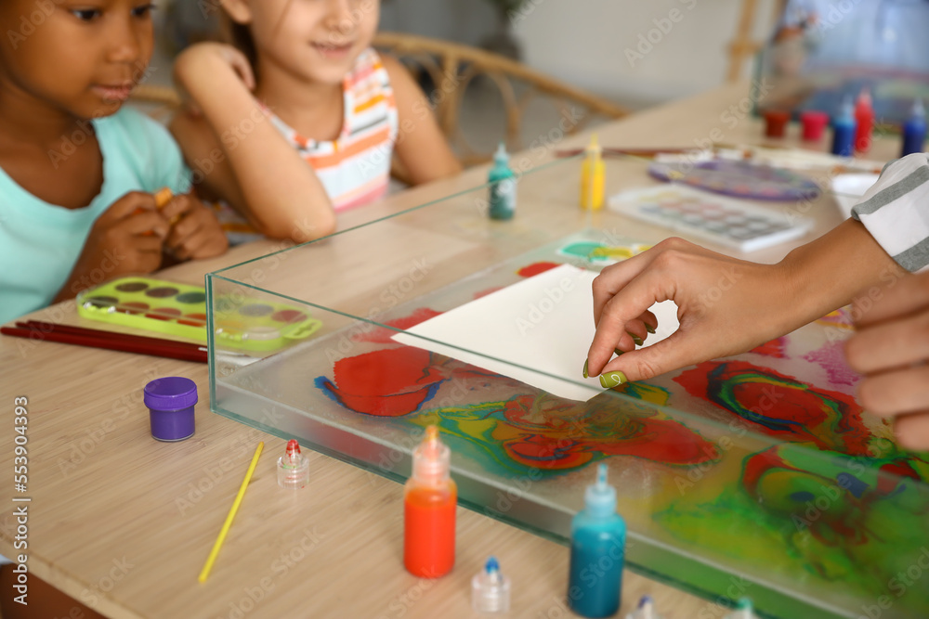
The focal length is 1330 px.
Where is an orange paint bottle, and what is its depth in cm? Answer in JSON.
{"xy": [429, 509], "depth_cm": 79.8}
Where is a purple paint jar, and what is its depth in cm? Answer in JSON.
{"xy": [171, 407], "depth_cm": 92.2}
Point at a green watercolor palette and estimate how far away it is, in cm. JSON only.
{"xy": [192, 314], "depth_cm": 109.8}
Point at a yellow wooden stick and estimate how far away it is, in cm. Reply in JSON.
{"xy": [230, 515], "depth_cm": 85.2}
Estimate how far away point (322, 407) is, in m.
0.934
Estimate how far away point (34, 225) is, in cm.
130.4
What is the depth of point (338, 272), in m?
1.093
